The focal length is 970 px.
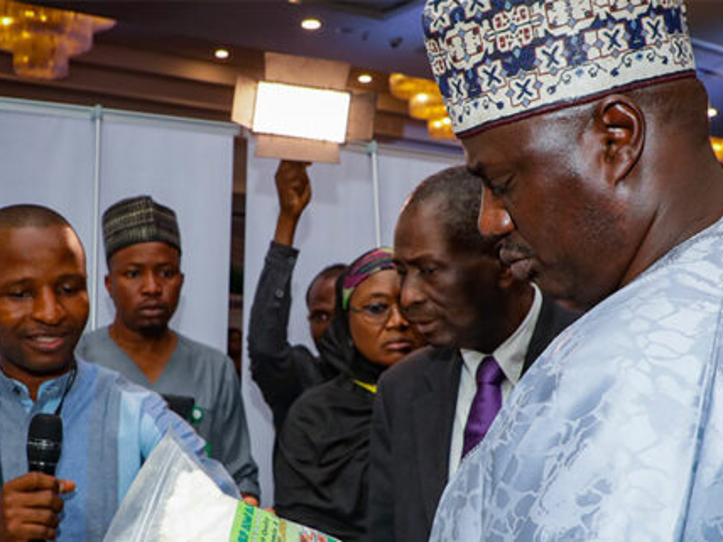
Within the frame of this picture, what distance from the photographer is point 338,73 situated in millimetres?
3750

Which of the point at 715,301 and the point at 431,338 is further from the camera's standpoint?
the point at 431,338

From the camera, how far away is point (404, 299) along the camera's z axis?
6.87 ft

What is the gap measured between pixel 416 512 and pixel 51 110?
2566mm

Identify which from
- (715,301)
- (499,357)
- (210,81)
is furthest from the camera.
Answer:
(210,81)

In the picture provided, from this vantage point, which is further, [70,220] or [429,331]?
[70,220]

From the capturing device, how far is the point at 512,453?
719mm

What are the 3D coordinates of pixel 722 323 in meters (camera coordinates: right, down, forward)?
(0.26, 0.04, 0.70)

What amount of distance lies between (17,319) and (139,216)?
1.56 m

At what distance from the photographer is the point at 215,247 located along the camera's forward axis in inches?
163

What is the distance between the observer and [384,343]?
3.11 meters

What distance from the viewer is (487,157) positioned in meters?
0.90

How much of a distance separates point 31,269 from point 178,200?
6.80 ft

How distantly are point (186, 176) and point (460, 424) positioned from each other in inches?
95.9

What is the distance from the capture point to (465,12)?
2.94 feet

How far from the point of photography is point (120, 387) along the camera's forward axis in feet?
6.32

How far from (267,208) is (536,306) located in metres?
2.35

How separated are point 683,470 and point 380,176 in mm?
4005

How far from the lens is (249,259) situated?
13.5 ft

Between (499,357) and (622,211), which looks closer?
(622,211)

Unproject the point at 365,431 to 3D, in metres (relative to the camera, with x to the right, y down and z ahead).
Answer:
(0.01, 0.48, 2.90)

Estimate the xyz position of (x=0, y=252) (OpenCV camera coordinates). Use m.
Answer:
(-0.74, -0.04, 2.02)

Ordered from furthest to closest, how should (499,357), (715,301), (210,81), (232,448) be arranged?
(210,81) > (232,448) > (499,357) > (715,301)
